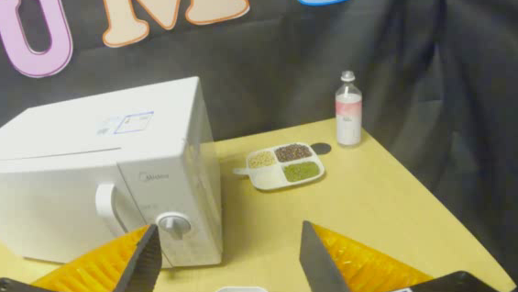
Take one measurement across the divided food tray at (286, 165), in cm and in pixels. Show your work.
Physical size ≈ 17.6 cm
Opposite edges: (240, 175), (319, 158)
Size in pixels = √((319 − 240)² + (175 − 158)²) = 81 px
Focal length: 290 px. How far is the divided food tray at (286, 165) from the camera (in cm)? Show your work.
Depth = focal length × physical size / size in pixels = 290 × 17.6 / 81 = 63.0 cm
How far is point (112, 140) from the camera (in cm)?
35.0
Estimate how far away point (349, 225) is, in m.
0.416
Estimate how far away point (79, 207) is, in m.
0.328
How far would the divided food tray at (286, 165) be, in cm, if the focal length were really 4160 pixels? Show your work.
Depth = focal length × physical size / size in pixels = 4160 × 17.6 / 81 = 903.9 cm
